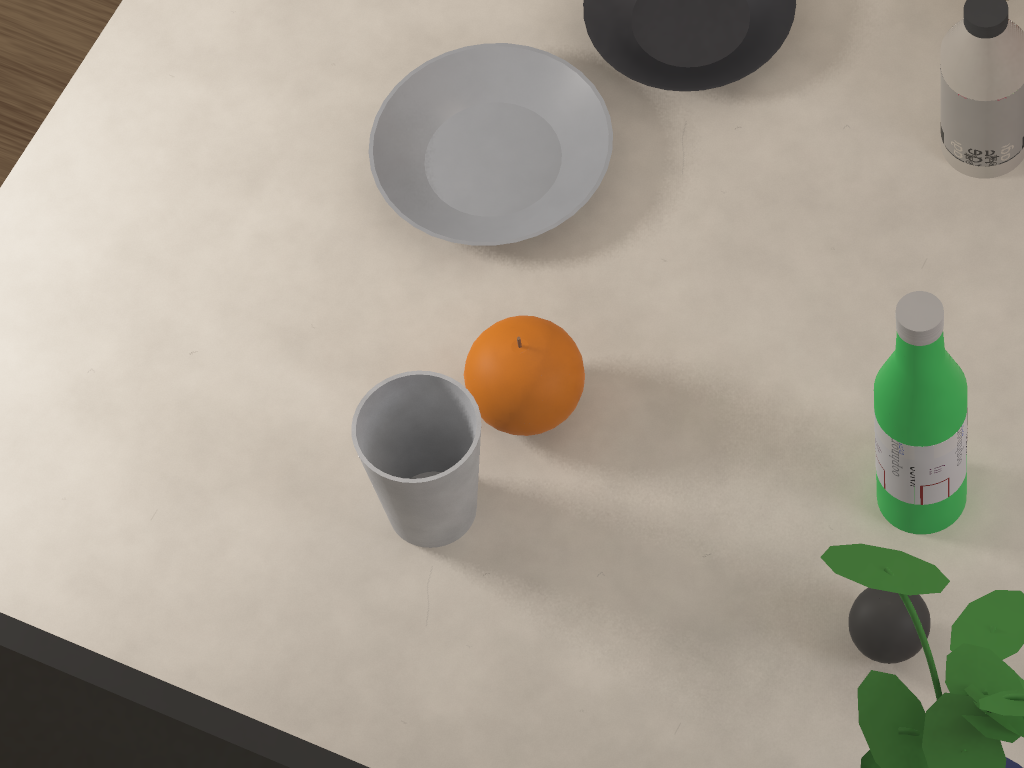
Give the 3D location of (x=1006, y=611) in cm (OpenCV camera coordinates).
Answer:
(29.9, 13.8, 272.5)

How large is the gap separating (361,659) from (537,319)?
259 mm

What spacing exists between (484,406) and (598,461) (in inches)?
3.52

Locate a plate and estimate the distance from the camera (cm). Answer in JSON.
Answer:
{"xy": [490, 144], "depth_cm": 318.5}

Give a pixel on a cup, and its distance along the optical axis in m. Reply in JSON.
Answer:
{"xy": [421, 454], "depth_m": 3.034}

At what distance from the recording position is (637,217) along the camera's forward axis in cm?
314.8

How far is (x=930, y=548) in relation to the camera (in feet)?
9.81

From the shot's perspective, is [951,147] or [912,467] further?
[951,147]

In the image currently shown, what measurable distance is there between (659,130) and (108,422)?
1.451 feet

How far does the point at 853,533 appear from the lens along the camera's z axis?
3002 millimetres

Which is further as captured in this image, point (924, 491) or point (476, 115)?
point (476, 115)

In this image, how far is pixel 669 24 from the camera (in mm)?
3227

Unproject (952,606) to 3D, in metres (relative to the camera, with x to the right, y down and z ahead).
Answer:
(0.290, 0.146, 2.967)

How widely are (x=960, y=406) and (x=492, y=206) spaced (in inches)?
16.91

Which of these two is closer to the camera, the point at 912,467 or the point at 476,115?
the point at 912,467

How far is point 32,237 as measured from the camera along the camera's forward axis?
10.437 ft

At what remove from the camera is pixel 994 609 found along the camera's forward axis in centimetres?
272.7

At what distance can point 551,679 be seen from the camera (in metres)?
2.96

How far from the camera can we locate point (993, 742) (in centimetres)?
258.8
